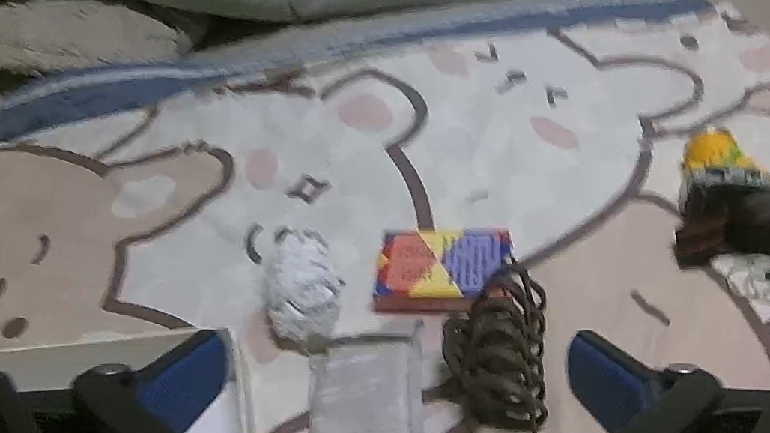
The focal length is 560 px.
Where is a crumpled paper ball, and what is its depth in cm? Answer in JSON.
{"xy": [302, 285], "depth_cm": 34.5}
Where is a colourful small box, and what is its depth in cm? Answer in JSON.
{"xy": [444, 269], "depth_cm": 36.7}
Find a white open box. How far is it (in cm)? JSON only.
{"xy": [46, 356], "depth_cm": 29.3}
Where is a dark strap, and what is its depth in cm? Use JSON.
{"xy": [762, 221], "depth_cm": 33.1}
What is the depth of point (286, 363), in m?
0.342
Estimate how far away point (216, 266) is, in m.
0.412
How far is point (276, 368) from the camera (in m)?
0.340
